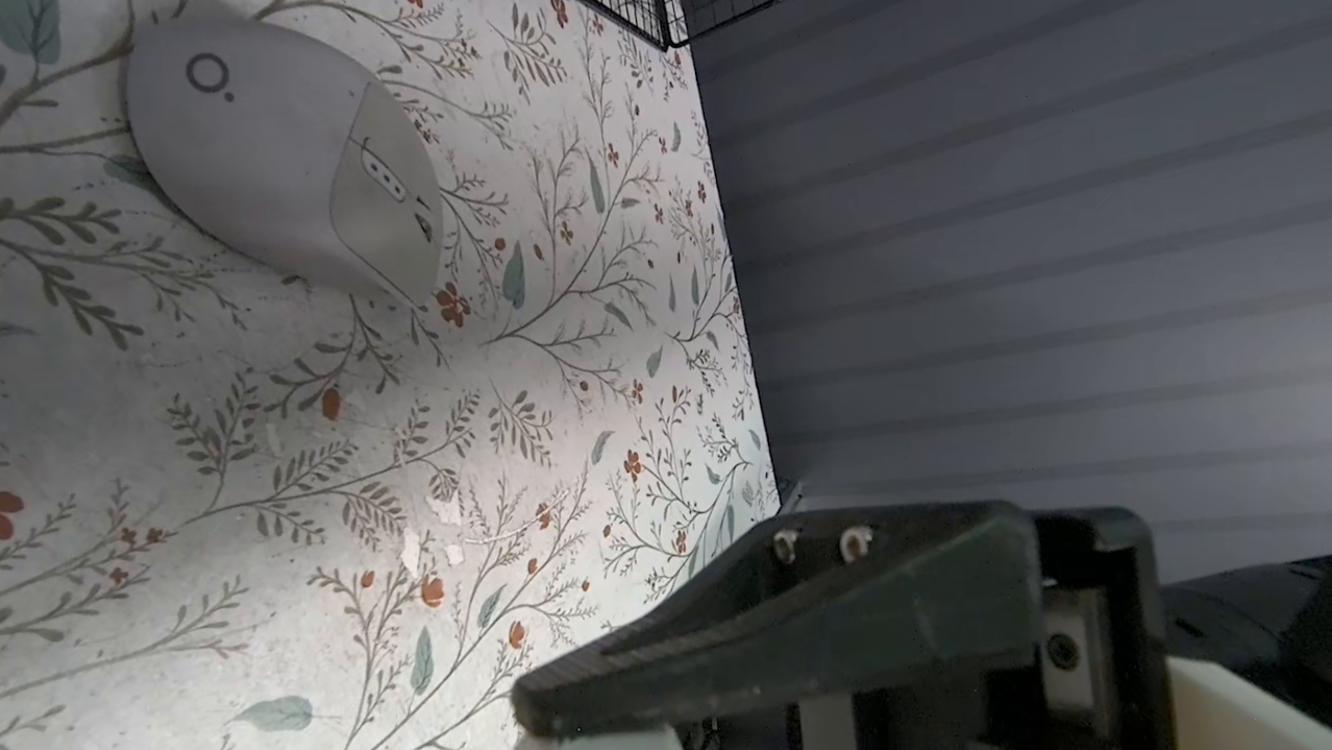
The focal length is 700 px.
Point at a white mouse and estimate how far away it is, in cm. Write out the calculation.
Location: (285, 152)
Endpoints: (250, 254), (329, 47)
Apparent size = sqrt((329 - 250)^2 + (254 - 47)^2) = 222 px
Physical size: about 6.4 cm
Distance = focal length * physical size / apparent size = 700 * 6.4 / 222 = 20.2 cm
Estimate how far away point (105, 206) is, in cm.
19.0
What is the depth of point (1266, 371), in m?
0.547
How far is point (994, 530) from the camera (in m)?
0.106
